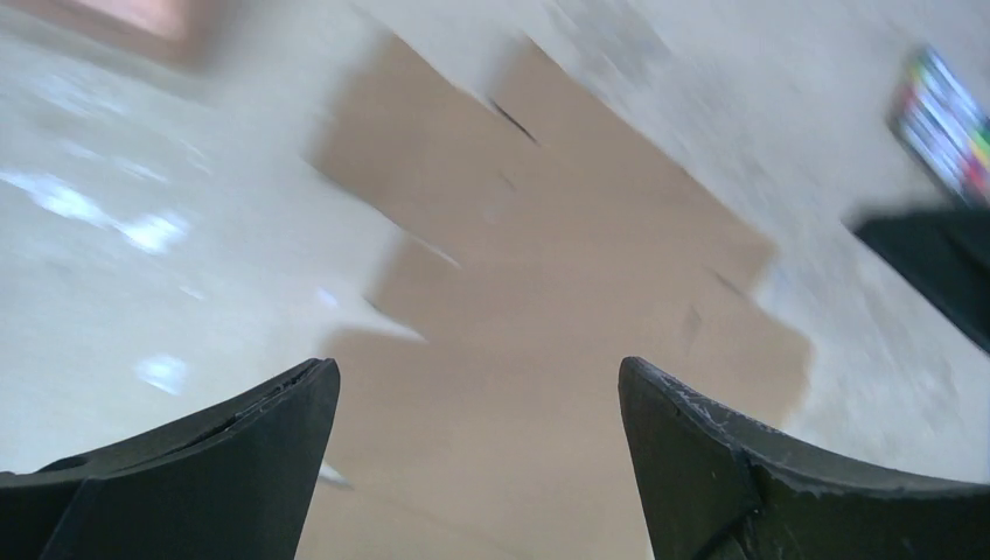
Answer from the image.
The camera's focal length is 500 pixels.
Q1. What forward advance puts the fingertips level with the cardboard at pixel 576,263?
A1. 15.5 centimetres or so.

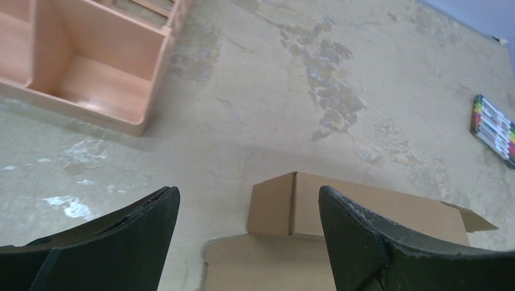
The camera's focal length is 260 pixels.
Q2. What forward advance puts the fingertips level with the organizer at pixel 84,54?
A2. 14.8 centimetres or so.

